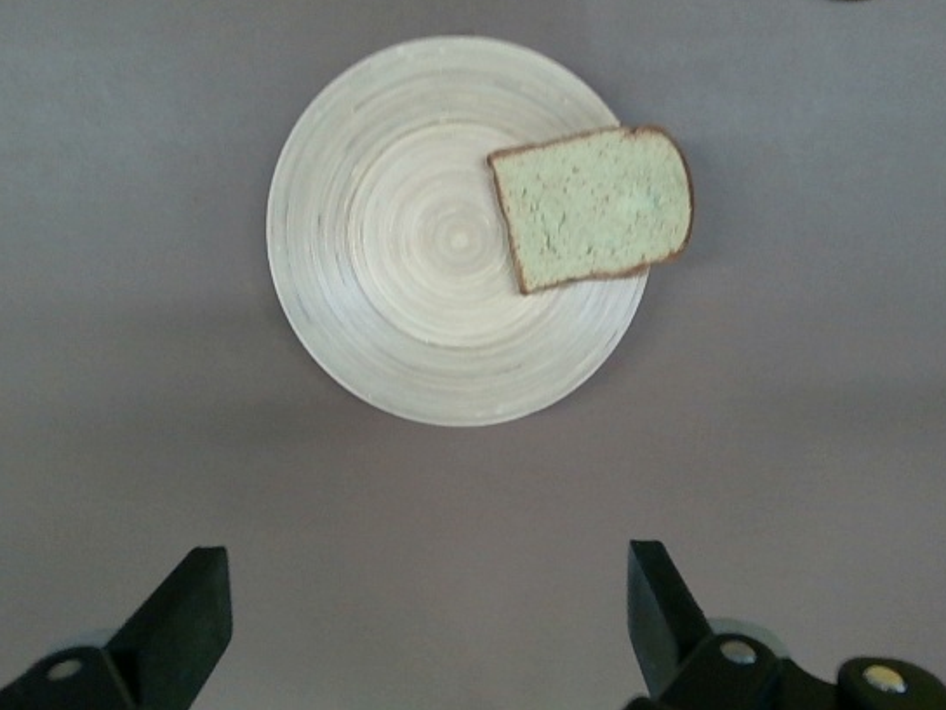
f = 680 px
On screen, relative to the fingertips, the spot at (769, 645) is lower.
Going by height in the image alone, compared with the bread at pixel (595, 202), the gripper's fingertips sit lower.
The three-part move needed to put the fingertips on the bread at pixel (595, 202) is 9.9 centimeters to the right, 10.6 centimeters up and 34.9 centimeters forward.
